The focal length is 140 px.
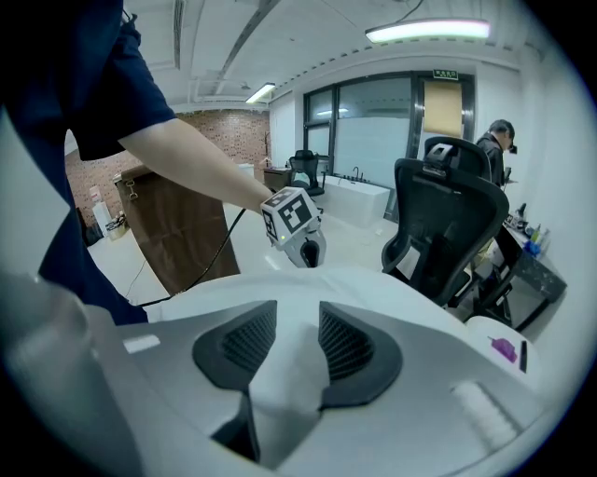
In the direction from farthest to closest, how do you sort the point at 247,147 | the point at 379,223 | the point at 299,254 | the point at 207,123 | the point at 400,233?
the point at 247,147 → the point at 207,123 → the point at 379,223 → the point at 400,233 → the point at 299,254

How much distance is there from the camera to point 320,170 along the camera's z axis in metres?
3.31

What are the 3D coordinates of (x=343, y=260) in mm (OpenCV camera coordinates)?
(494, 296, 1495)

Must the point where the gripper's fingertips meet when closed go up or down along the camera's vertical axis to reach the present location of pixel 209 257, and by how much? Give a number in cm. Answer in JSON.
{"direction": "down", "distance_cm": 5.8}

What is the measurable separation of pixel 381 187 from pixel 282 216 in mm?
2678

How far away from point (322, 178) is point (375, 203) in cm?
98.8

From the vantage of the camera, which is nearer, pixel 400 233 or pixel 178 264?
pixel 178 264

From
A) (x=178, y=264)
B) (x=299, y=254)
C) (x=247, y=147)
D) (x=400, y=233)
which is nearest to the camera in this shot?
(x=299, y=254)

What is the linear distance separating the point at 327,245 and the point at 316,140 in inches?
110.29

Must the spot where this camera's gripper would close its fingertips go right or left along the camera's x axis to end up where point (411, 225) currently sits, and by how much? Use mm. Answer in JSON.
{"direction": "right", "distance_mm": 577}

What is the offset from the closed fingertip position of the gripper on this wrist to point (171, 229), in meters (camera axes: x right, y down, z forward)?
(-0.481, -0.068, 0.321)

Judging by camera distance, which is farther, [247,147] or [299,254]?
[247,147]

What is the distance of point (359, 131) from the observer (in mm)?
2232

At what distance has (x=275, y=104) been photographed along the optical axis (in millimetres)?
3194

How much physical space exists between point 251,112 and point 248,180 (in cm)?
481.8

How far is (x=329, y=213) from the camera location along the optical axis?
8.251 ft

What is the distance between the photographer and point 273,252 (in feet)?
5.34

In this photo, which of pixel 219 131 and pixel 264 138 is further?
pixel 264 138

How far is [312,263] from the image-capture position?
31.7cm

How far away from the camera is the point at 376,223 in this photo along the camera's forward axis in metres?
2.25

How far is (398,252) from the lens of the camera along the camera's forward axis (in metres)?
0.69

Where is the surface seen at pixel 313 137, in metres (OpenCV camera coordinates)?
(0.374, -2.413, 3.108)

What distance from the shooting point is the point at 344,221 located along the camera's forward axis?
7.561ft

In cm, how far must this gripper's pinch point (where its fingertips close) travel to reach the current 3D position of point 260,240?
179.1

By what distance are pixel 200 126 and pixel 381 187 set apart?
4.59m

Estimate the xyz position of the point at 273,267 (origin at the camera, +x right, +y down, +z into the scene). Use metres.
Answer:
(-0.261, 0.356, 1.420)

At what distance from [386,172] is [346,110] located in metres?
1.54
